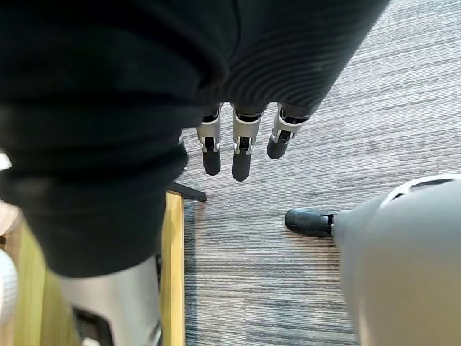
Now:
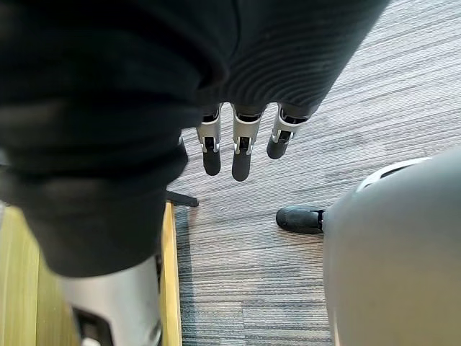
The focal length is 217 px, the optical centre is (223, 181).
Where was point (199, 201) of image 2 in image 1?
[208, 196]
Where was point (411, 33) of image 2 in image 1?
[434, 46]
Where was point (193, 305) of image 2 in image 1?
[195, 298]
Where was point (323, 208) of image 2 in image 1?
[333, 213]
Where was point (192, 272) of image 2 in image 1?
[196, 265]
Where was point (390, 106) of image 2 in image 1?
[407, 117]
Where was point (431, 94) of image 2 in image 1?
[448, 109]
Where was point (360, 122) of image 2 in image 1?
[376, 131]
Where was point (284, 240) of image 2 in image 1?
[290, 241]
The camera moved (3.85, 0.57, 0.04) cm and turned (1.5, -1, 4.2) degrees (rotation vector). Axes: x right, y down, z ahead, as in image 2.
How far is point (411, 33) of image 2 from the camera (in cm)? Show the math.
In image 1: (434, 46)
Lens distortion: too large to triangulate
Depth by eye ≈ 48.1 cm
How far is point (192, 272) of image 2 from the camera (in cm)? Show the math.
In image 1: (196, 265)
Lens distortion: small
With the camera's turn undone = (196, 265) rotated by (-1.5, 1, -4.2) degrees = (206, 273)
Shift in x = 206 - 192 = 14 px
Pixels from centre = 206 - 223 = -17 px
Depth = (focal length · move right - pixels from centre · move ahead) / shift = (217 · 3.85 - (-17) · 0.04) / 14 = (835.45 - (-0.68)) / 14 = 836.13 / 14 = 59.7 cm
